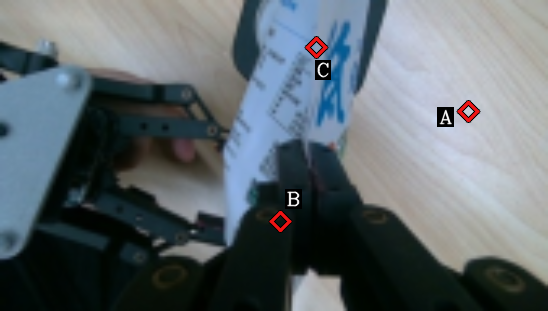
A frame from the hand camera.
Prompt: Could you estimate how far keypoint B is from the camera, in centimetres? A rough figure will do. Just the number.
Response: 7

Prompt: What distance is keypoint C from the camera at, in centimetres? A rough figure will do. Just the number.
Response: 10

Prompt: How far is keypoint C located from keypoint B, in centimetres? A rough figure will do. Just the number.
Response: 6

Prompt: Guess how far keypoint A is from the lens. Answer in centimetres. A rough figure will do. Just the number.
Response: 24

